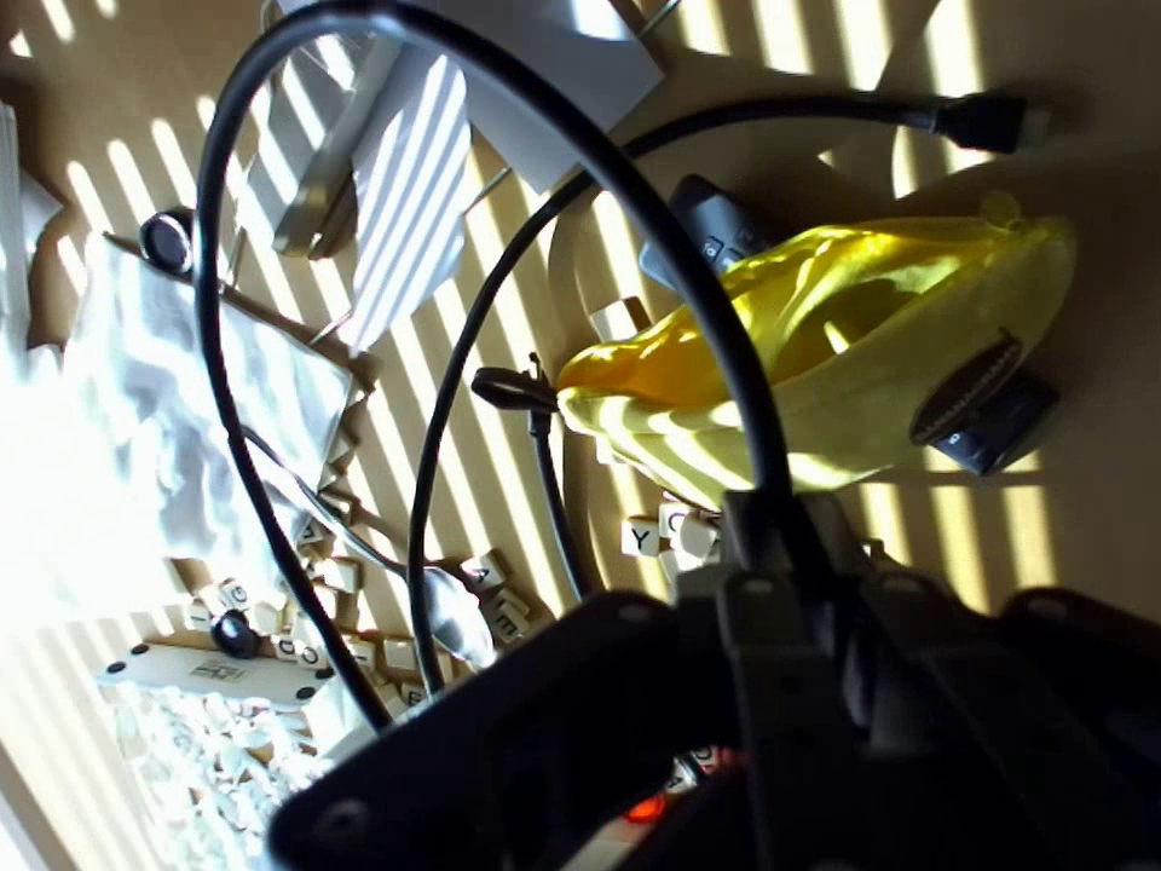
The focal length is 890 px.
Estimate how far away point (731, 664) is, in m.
0.103
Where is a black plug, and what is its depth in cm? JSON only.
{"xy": [987, 122], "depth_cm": 33.4}
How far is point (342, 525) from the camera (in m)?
0.495
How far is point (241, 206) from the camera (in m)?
0.438
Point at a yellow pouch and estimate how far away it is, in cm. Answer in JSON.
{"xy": [895, 310], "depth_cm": 33.6}
